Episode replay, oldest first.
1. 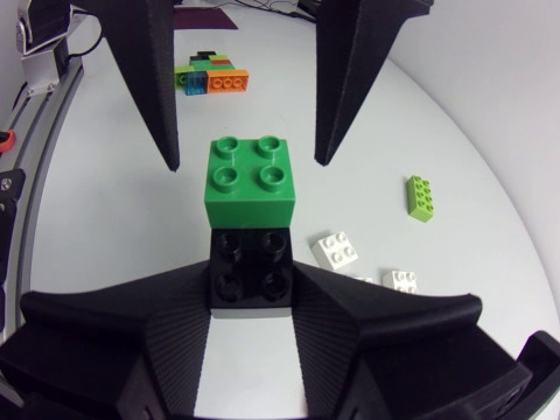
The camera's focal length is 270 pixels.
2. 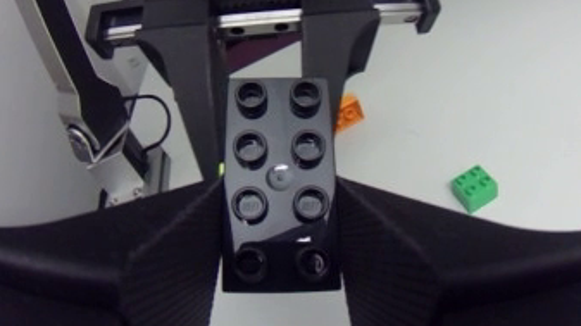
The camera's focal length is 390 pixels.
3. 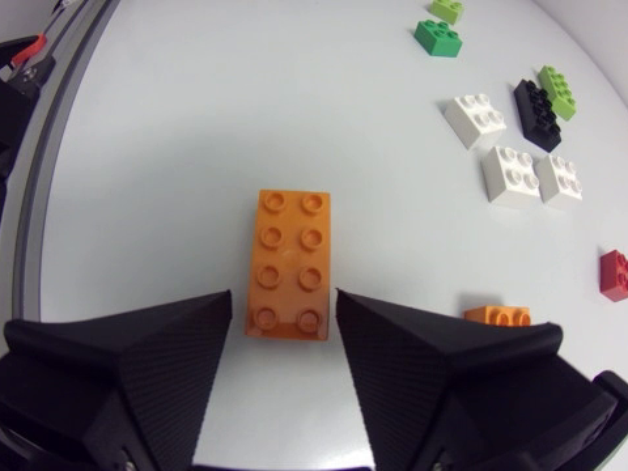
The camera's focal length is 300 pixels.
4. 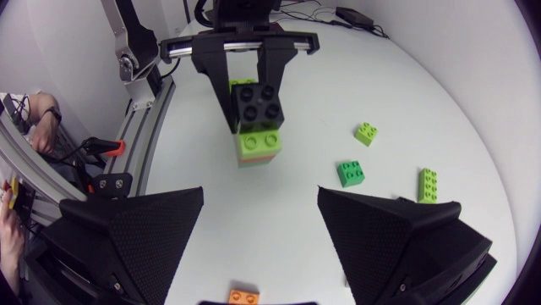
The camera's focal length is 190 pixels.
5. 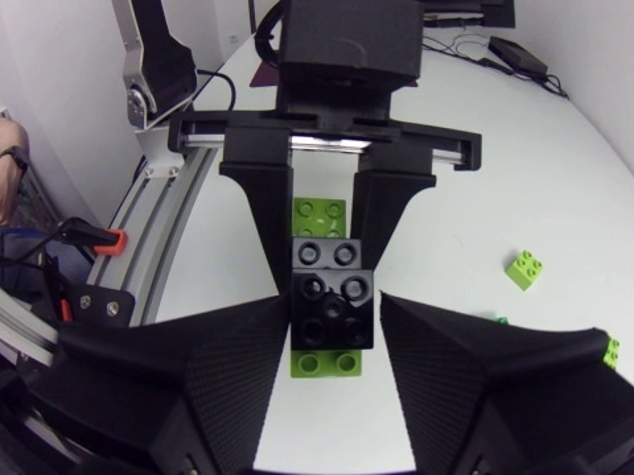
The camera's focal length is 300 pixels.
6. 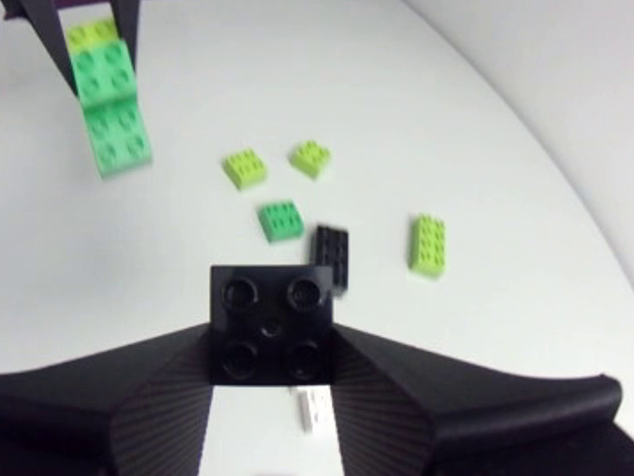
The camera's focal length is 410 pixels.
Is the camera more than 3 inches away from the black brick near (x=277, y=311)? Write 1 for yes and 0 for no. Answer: 1
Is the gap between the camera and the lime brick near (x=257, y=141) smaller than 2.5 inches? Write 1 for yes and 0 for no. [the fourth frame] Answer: 0
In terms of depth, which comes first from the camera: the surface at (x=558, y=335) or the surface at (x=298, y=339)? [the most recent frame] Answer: the surface at (x=298, y=339)
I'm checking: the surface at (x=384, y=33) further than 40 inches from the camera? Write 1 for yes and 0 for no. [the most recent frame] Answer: 0
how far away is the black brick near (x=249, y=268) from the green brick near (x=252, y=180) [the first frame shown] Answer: approximately 1.3 inches
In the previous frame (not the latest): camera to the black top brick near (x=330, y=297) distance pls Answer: approximately 4.6 inches
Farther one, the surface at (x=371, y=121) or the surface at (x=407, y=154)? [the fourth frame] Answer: the surface at (x=371, y=121)
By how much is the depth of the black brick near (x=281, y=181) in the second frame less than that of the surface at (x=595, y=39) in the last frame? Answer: 15.5 inches
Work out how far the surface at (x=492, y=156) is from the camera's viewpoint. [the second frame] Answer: approximately 13.9 inches
